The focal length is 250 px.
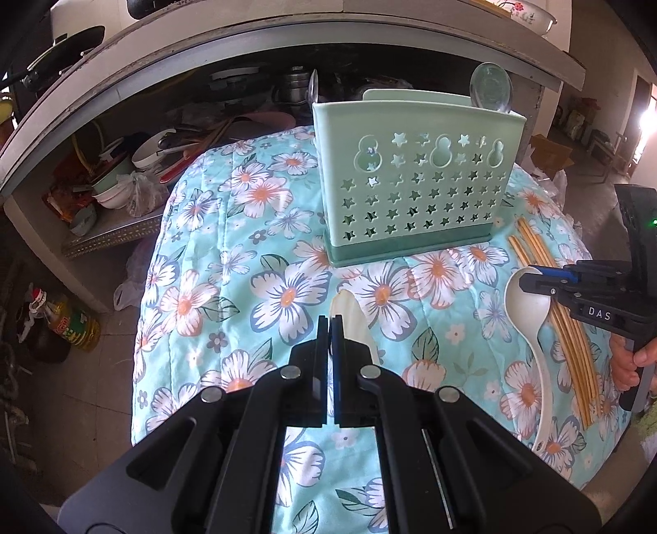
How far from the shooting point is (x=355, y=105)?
13.3cm

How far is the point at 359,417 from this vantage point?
0.216 feet

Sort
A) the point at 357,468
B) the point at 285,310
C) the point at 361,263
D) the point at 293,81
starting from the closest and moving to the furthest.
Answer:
1. the point at 357,468
2. the point at 285,310
3. the point at 361,263
4. the point at 293,81

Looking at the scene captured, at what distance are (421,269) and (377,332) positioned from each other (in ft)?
0.235

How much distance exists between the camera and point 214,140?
0.477 metres

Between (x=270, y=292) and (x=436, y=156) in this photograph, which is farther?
(x=270, y=292)

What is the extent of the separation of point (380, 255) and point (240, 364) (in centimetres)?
15.3

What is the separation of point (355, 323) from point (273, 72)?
2.618ft

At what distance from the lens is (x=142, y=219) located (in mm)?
495

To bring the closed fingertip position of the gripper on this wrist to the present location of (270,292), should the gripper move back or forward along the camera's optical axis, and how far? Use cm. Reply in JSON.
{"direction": "forward", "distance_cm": 7.8}

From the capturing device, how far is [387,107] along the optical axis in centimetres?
13.5

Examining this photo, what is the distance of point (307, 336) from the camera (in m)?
0.187

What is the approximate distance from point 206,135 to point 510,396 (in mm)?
708

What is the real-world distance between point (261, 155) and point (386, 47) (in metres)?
0.653

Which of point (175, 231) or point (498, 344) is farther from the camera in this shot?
point (175, 231)

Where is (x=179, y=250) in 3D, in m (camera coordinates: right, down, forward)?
(-0.167, -0.012, 0.243)

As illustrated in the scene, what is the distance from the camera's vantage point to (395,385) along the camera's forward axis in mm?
70

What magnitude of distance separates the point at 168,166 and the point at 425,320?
644 mm

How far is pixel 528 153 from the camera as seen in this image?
528 millimetres

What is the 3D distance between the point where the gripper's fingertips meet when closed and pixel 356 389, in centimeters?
5.7

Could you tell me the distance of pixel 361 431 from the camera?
0.465 feet

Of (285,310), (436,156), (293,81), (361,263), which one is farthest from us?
(293,81)

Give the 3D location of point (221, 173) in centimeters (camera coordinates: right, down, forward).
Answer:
(-15.6, -12.6, 32.2)

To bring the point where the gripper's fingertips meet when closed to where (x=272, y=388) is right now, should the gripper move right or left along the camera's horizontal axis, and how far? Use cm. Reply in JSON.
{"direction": "left", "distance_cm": 1.8}

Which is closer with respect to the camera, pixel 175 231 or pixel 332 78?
pixel 175 231

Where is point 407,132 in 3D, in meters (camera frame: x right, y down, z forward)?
(0.052, -0.087, 0.149)

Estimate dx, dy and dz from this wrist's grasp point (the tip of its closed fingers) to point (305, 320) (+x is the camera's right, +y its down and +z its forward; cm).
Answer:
(-1.9, 1.2, 6.4)
